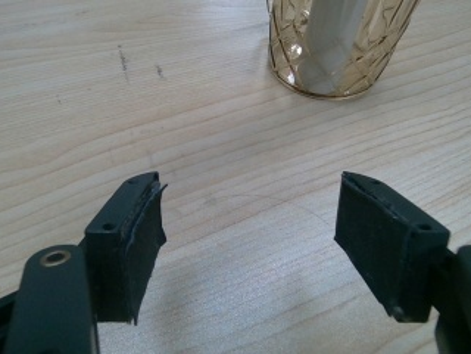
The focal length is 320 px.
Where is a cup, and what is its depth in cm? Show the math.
Location: (337, 44)
Endpoints: (270, 49), (393, 49)
Size in the image = 393 - 270 = 123 px
Actual size ≈ 6.6 cm
Depth = focal length * actual size / size in the image = 320 * 6.6 / 123 = 17.2 cm
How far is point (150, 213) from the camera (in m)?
0.087
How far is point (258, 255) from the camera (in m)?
0.135
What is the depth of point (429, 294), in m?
0.070
